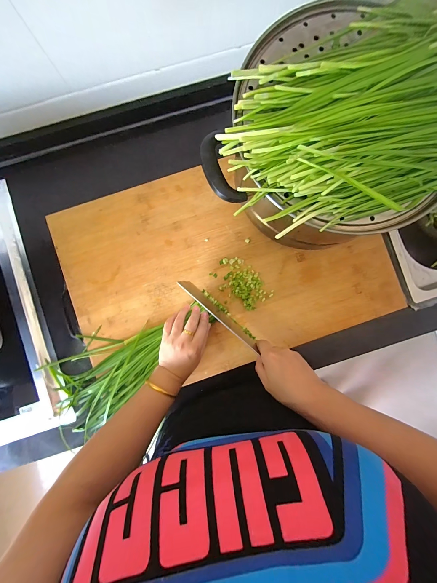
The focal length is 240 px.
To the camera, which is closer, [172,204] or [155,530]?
[155,530]

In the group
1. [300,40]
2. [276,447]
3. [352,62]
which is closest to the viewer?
[276,447]

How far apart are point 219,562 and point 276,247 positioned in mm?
404

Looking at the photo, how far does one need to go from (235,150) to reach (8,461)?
664mm

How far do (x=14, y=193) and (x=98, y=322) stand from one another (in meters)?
0.313

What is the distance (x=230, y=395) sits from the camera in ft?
1.448

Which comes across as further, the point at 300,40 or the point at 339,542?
the point at 300,40

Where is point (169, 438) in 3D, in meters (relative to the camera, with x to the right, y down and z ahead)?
(-0.087, 0.263, 0.425)

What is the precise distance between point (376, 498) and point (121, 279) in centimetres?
44.0

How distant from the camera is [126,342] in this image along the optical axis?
1.377 ft

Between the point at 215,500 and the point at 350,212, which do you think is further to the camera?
the point at 350,212

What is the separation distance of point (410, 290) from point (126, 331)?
55.5 cm

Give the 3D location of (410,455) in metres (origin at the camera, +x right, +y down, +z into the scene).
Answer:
(0.198, 0.169, 0.245)

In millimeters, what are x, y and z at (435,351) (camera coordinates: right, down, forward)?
(1099, 303, 1201)

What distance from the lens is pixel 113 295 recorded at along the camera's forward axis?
17.59 inches

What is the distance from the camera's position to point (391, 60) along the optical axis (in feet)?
0.778

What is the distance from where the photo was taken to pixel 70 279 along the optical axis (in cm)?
44.8

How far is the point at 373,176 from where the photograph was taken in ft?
0.879

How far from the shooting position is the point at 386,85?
242 millimetres

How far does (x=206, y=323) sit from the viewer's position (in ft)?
1.364

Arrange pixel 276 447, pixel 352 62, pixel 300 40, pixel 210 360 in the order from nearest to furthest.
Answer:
pixel 276 447 < pixel 352 62 < pixel 300 40 < pixel 210 360

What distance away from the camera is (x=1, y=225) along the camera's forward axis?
460 mm

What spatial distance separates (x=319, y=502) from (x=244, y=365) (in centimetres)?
28.7
